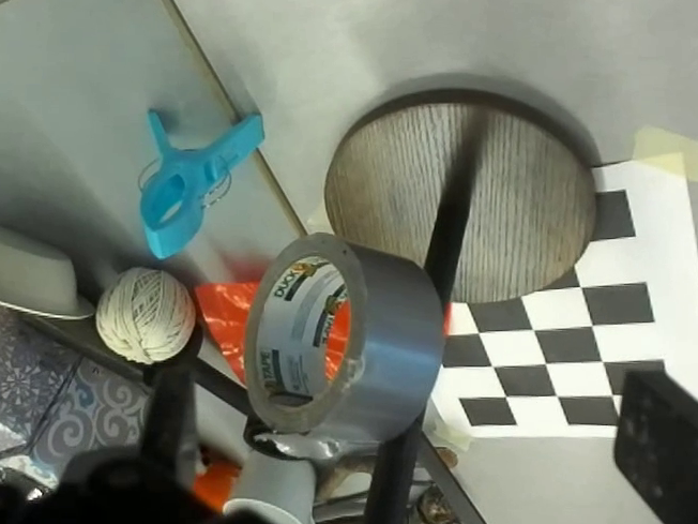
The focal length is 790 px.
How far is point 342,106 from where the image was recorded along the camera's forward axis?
1.634ft

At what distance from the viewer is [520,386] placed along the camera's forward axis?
2.181ft

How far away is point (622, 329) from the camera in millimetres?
590

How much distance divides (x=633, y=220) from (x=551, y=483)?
34.1 cm

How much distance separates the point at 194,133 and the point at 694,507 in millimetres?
447

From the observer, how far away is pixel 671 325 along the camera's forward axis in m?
0.576

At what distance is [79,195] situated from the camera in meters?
0.606

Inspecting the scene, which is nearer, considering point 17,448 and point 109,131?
point 109,131

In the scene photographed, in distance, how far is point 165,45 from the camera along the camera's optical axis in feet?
1.593

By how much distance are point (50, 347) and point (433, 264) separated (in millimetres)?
386

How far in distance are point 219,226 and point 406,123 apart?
0.184 meters

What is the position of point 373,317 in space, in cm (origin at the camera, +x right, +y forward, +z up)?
(1.0, 35.6, -2.5)

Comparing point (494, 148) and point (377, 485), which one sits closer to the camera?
point (377, 485)

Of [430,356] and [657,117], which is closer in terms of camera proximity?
[430,356]

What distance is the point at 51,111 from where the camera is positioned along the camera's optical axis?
547 mm

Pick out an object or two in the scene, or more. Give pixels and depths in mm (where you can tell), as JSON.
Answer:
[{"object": "string ball", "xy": [146, 315]}, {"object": "dark pole", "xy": [388, 507], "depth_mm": 365}, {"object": "tape", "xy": [393, 337], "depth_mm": 361}]

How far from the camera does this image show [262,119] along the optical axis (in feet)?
1.698

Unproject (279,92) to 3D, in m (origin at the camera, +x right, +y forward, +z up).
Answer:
(-0.044, 0.499, 0.107)
